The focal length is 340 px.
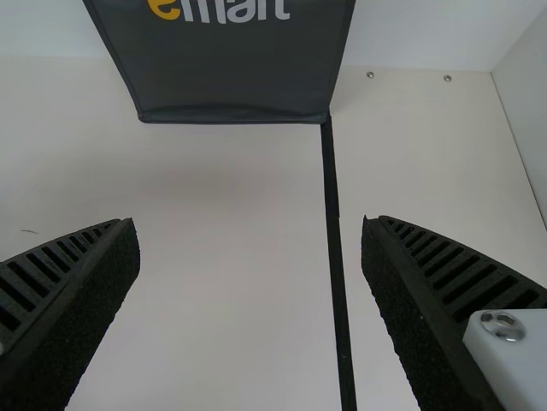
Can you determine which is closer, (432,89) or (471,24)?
(471,24)

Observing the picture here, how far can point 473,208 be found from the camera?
486 mm

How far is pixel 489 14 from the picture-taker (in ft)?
1.666

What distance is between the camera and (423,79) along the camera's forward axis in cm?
59.0

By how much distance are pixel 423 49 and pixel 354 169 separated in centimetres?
25.7

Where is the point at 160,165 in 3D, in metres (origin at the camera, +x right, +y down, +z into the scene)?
(-0.167, -0.058, 0.492)

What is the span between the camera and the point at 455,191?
497mm

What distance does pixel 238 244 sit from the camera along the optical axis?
446mm

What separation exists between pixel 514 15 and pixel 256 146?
0.443 metres

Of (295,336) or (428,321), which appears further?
(295,336)

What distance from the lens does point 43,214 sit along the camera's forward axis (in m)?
0.452

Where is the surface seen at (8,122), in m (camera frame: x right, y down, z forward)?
(-0.411, -0.127, 0.513)

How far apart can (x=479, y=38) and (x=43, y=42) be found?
720mm

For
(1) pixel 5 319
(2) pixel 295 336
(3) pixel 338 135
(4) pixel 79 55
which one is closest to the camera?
(1) pixel 5 319

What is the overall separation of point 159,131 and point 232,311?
0.294 m

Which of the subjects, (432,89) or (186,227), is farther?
(432,89)

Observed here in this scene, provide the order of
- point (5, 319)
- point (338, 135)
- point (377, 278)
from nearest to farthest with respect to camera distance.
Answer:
point (5, 319)
point (377, 278)
point (338, 135)

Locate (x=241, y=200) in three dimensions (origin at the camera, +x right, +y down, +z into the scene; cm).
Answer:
(-4.6, -0.6, 47.3)

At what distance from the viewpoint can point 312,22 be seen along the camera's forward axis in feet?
1.219

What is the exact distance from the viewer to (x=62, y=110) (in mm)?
527

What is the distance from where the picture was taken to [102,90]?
1.796 feet

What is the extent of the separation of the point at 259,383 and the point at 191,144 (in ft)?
1.115

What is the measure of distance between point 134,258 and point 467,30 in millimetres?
625
